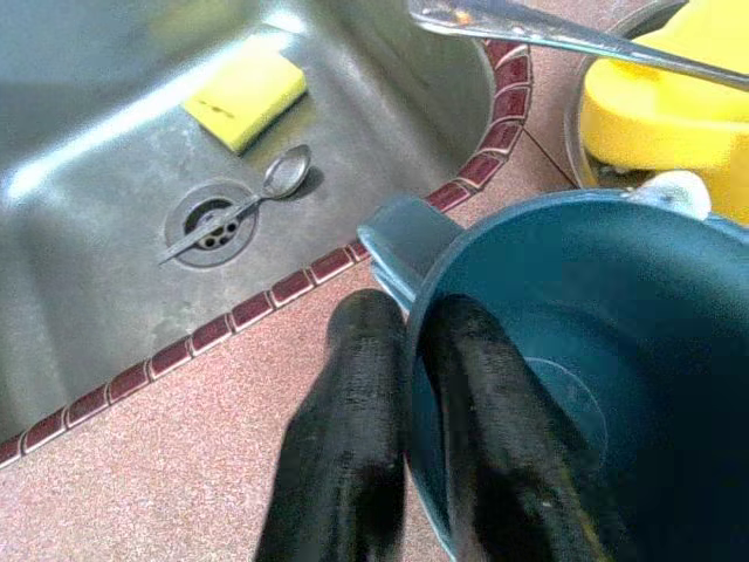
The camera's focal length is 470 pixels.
**Splitting the picture with one vertical line so the sponge and the blue cup land on different sides, which side gets the blue cup: right or left?**
right

**After a horizontal flip of the picture, which one should I tell a viewer is the rightmost, the blue cup or the sponge?**
the sponge

**Using a camera frame where z increases straight out from the lens, is the z value of the sponge larger than that of the blue cup?**
yes

**With equal real widths, which would appear narrower in the image: the sponge or the blue cup?**
the sponge

